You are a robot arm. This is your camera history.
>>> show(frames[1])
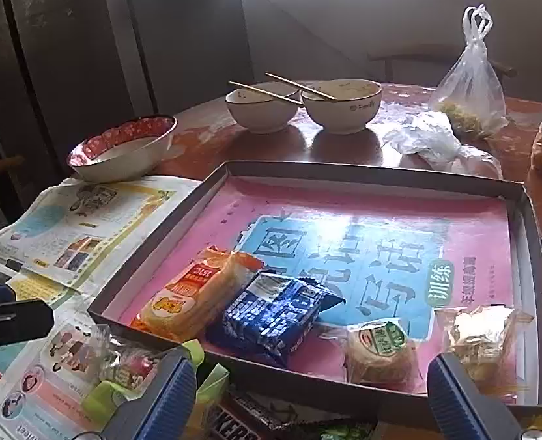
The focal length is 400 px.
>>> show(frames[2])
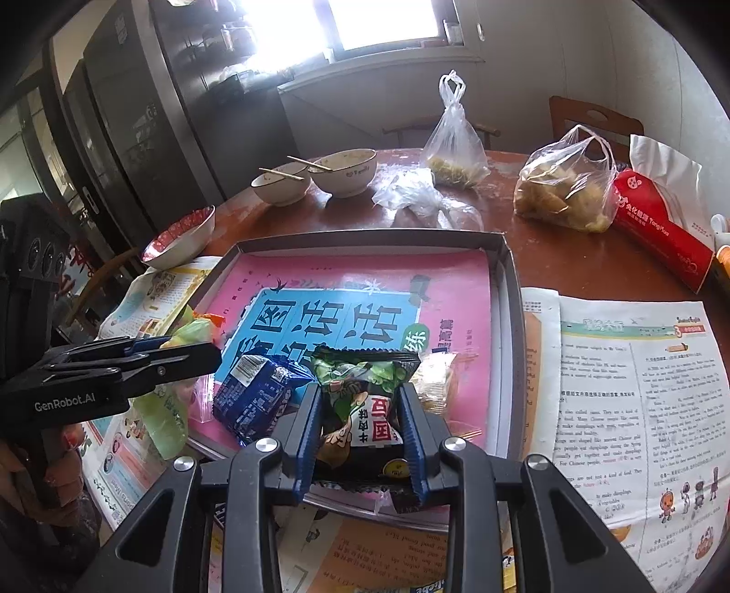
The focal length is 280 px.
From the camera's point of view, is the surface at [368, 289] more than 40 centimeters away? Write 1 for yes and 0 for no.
0
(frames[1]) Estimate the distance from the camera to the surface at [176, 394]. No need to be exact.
10 centimeters
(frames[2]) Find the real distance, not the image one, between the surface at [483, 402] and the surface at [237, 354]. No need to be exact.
20 centimeters
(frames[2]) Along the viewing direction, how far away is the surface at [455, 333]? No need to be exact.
20 centimeters
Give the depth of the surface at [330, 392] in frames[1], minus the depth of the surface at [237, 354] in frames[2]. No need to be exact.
-4 centimeters
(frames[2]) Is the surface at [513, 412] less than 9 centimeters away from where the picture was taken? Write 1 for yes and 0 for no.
0
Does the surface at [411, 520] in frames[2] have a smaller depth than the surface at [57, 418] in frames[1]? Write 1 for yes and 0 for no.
1
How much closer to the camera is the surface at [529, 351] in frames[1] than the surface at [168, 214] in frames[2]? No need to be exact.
68 centimeters
